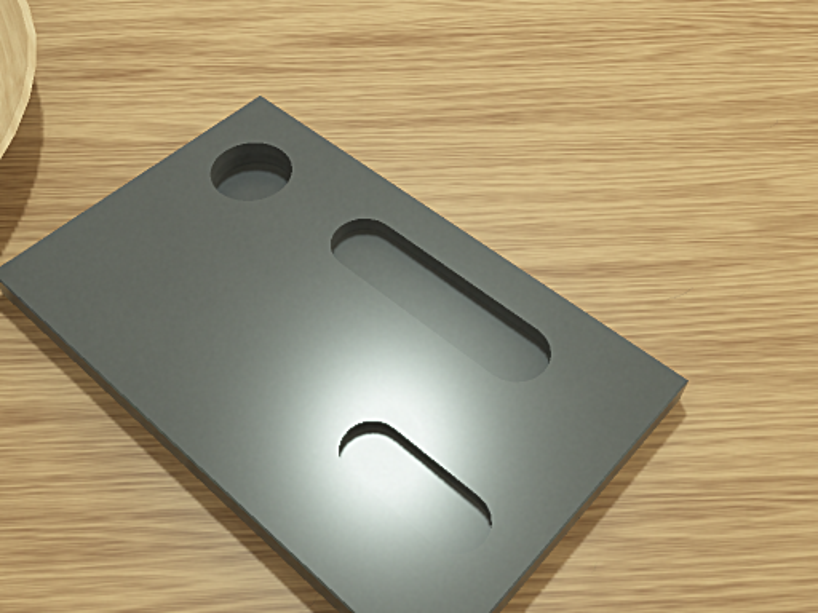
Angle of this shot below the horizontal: 54°
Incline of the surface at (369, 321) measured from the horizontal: 0°
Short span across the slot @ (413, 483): 0.7 in
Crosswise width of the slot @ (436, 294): 0.8 in
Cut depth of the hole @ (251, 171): 0.4 in
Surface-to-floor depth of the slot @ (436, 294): 0.2 in
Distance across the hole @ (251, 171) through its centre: 1.0 in
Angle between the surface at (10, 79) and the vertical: 54°
